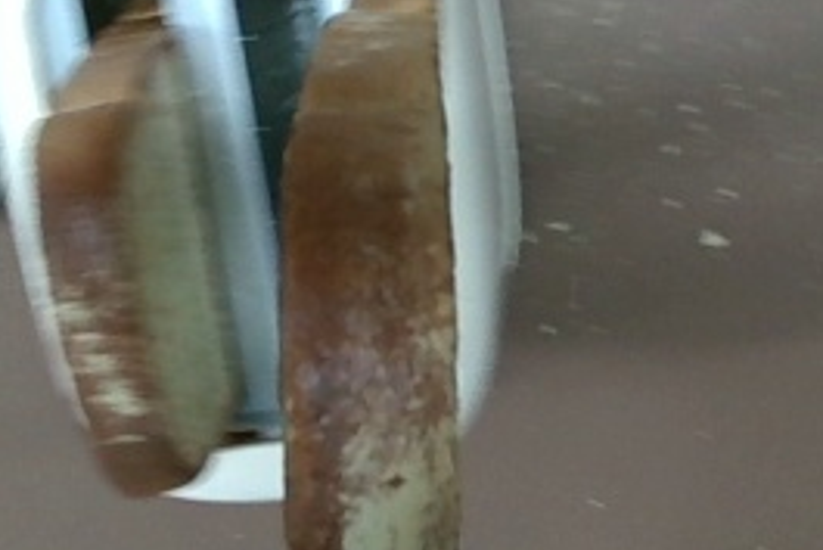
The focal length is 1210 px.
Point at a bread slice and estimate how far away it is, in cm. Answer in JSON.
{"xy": [122, 187], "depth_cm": 26.0}
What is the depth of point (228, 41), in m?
0.32
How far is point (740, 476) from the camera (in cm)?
50.4
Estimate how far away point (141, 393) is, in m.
0.26
